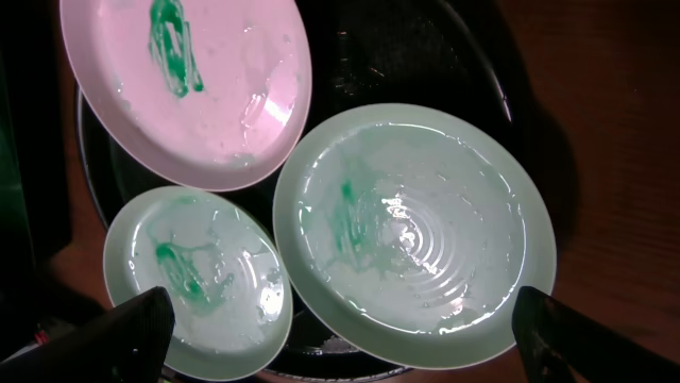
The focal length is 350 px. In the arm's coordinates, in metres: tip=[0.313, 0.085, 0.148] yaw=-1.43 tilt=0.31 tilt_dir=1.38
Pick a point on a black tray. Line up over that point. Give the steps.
Black tray: at (400, 53)
Where the gripper would land: (401, 174)
Error right in the picture ≈ -0.006 m
Error up in the picture ≈ 0.076 m
Picture right, in the arm's axes = (cos(yaw), sin(yaw)) = (cos(-1.43), sin(-1.43)) = (0.140, -0.990)
Picture up, in the arm's axes = (-sin(yaw), cos(yaw)) = (0.990, 0.140)
Move = error right × picture right + error up × picture up = -0.006 × (0.140, -0.990) + 0.076 × (0.990, 0.140) = (0.074, 0.017) m
Goal = tip + move = (0.313, 0.085) + (0.074, 0.017) = (0.387, 0.102) m
Distance to move = √(0.074² + 0.017²) = 0.076 m
Lined up already (within 0.02 m)? 0.076 ≥ 0.02, so no
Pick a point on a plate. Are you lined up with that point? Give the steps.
Plate: at (414, 235)
Where the gripper would land: (401, 174)
Error right in the picture ≈ 0.012 m
Error up in the picture ≈ -0.043 m
Picture right, in the arm's axes = (cos(yaw), sin(yaw)) = (cos(-1.43), sin(-1.43)) = (0.140, -0.990)
Picture up, in the arm's axes = (-sin(yaw), cos(yaw)) = (0.990, 0.140)
Move = error right × picture right + error up × picture up = 0.012 × (0.140, -0.990) + (-0.043) × (0.990, 0.140) = (-0.041, -0.018) m
Goal = tip + move = (0.313, 0.085) + (-0.041, -0.018) = (0.272, 0.067) m
Distance to move = √((-0.041)² + (-0.018)²) = 0.045 m
Lined up (within 0.02 m)? 0.045 ≥ 0.02, so no
